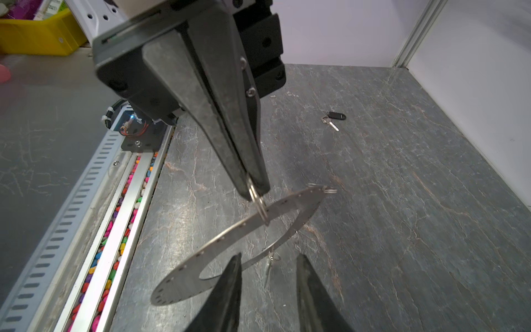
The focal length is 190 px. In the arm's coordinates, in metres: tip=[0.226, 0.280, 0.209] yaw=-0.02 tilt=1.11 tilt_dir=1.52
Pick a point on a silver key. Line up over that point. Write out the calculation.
Silver key: pixel (325, 119)
Spot straight below the gripper: (257, 292)
Error right in the image ≈ 0.161 m
Error up in the image ≈ 0.337 m
Image right, in the arm's axes = (cos(yaw), sin(yaw)) = (cos(-0.02), sin(-0.02)) = (1.000, -0.020)
Image up, in the arm's axes = (-sin(yaw), cos(yaw)) = (0.020, 1.000)
Move = error right * image right + error up * image up = 0.161 * (1.000, -0.020) + 0.337 * (0.020, 1.000) = (0.168, 0.334) m
New position = tip + move = (0.226, 0.280) + (0.168, 0.334) = (0.394, 0.614) m
Length of the move = sqrt(0.168^2 + 0.334^2) = 0.374 m
Lined up already (within 0.02 m)? 0.374 >= 0.02, so no
